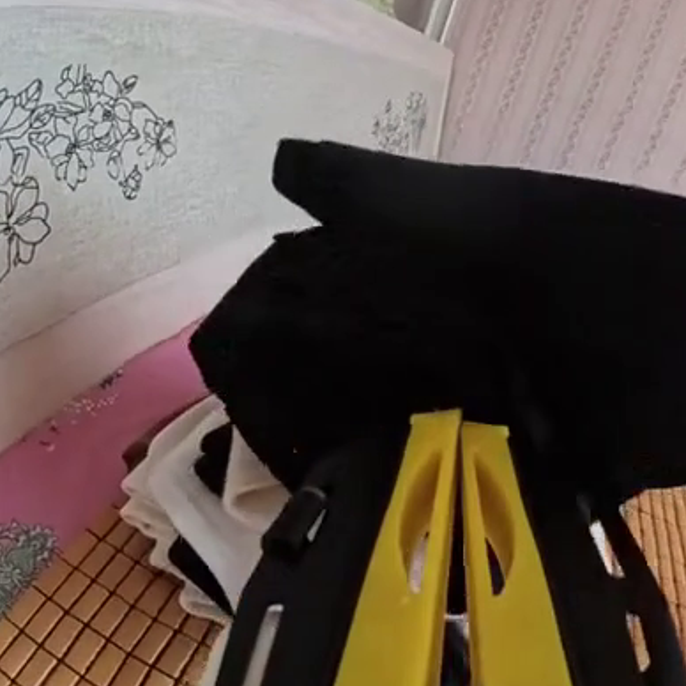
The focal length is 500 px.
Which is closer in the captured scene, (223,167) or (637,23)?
(223,167)

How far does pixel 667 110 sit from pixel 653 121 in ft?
0.19

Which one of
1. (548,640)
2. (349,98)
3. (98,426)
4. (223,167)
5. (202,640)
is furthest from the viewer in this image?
(349,98)

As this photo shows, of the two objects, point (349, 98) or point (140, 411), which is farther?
point (349, 98)

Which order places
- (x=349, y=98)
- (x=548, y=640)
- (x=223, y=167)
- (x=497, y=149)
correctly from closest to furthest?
(x=548, y=640), (x=223, y=167), (x=349, y=98), (x=497, y=149)

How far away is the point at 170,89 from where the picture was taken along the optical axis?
56.1 cm

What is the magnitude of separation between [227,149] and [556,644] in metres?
0.74

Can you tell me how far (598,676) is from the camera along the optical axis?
0.172 feet

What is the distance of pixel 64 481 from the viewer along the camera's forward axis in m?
0.47

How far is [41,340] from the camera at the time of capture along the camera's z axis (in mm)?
505

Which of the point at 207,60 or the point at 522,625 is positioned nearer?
the point at 522,625

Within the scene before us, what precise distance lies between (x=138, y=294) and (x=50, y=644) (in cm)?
42.0

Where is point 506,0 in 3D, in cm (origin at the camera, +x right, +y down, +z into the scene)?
(42.6, -106.0, 128.5)

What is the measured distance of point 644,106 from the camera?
50.32 inches

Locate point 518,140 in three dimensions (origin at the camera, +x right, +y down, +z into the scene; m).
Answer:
(0.538, -0.675, 1.497)

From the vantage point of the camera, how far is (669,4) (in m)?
1.09

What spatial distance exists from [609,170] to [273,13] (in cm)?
121.0

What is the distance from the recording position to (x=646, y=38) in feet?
3.85

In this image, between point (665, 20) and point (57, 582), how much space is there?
5.984 ft

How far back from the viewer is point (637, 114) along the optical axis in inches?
51.07

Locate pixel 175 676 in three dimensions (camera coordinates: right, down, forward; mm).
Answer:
(-144, 247, 328)

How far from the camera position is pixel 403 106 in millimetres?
1227

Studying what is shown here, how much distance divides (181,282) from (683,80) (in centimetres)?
150.5
